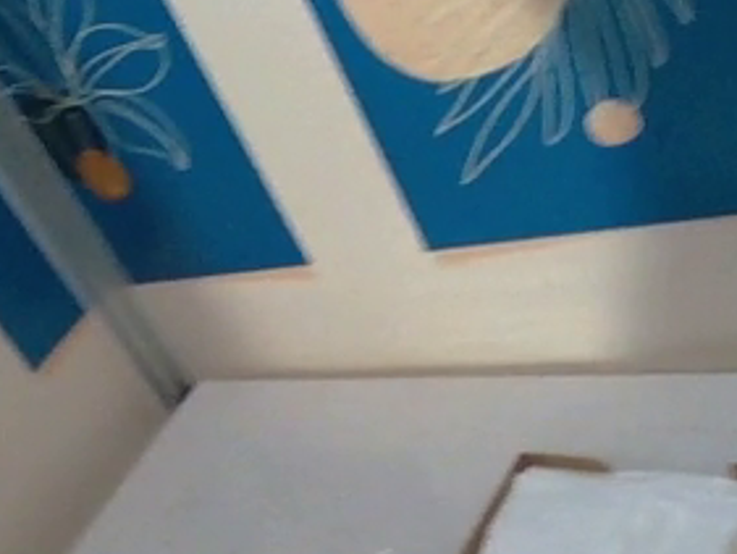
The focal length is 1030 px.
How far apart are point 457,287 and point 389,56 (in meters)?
0.218

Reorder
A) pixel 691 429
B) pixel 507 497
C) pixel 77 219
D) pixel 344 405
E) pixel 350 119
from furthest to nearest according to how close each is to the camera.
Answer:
pixel 77 219 → pixel 344 405 → pixel 350 119 → pixel 691 429 → pixel 507 497

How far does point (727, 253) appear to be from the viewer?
0.766 m

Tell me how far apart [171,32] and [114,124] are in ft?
0.453

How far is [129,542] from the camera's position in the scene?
94.9 cm

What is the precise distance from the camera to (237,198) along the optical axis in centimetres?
94.6

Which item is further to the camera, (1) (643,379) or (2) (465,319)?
(2) (465,319)

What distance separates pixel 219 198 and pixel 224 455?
25.2 centimetres

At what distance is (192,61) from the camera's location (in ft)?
2.837

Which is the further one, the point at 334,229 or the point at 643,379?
the point at 334,229

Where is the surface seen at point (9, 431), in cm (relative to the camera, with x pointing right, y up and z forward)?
(-36.1, -15.5, 99.9)

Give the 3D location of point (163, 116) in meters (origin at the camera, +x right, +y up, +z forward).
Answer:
(-0.184, 0.143, 0.922)

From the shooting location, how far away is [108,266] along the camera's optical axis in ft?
3.569

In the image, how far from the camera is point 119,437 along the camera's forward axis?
111.8cm

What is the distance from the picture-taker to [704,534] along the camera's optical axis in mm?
642

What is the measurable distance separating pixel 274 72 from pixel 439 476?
1.157 feet

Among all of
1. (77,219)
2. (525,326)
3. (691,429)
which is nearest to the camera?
(691,429)

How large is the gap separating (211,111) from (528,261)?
297mm

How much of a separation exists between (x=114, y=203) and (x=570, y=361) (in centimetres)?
47.1

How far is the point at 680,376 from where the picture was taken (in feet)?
2.704

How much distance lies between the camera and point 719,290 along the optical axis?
0.788 m

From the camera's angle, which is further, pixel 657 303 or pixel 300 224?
pixel 300 224

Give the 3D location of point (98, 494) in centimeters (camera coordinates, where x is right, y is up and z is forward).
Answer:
(-29.3, -23.6, 108.5)
